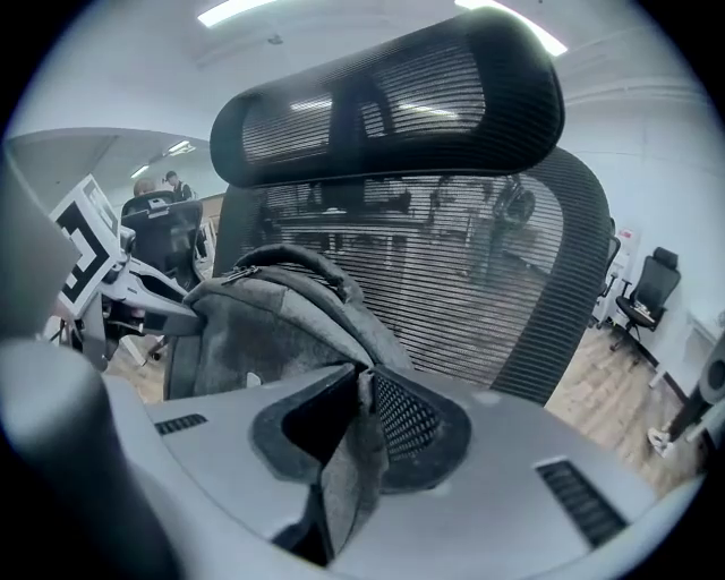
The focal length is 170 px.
What's the camera's distance to the spot at pixel (372, 253)?
roughly 164 mm

Quick one: depth of the spot at pixel (352, 249)?
roughly 172 mm

Which of the spot at pixel (471, 290) and the spot at pixel (420, 329) is at the front, depth-wise?
the spot at pixel (471, 290)

What distance separates the spot at pixel (300, 142) from the camera?
roughly 147 mm

Given 70 mm, is the spot at pixel (229, 165) nearer the camera than that?
no

how far the spot at pixel (300, 142) from the spot at pixel (471, 290)
roughly 228 mm

